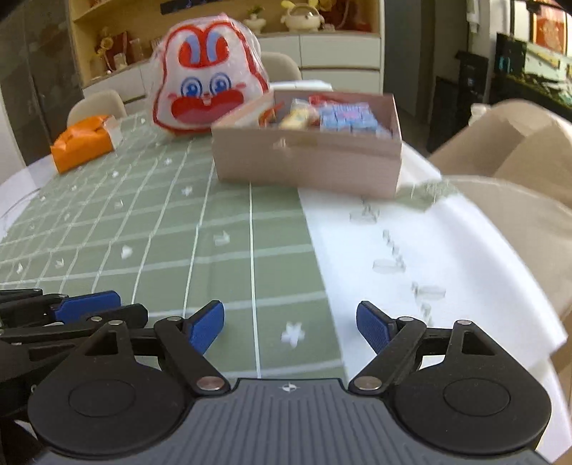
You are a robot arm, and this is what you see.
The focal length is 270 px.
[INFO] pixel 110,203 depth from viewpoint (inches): 11.5
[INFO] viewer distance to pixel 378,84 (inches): 46.4
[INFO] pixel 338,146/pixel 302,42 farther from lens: pixel 302,42
